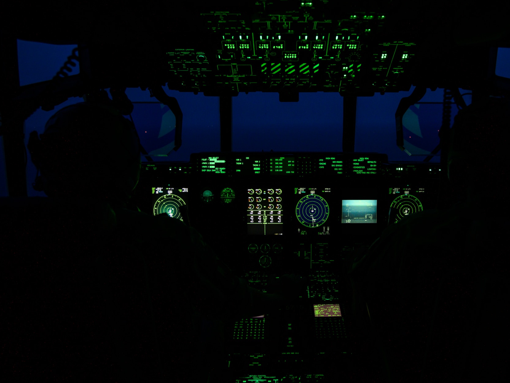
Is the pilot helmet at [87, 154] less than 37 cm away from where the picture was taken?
No.
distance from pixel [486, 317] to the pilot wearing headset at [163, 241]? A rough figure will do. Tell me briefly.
The distance is about 74 cm.
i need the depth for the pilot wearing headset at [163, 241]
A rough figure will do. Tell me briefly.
The pilot wearing headset at [163, 241] sits about 88 cm away.
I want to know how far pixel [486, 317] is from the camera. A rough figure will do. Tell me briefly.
79 cm.
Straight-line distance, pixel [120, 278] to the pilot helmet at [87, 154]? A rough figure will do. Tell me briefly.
About 29 cm apart.
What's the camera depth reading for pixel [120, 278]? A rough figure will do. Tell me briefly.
The depth is 81 cm.
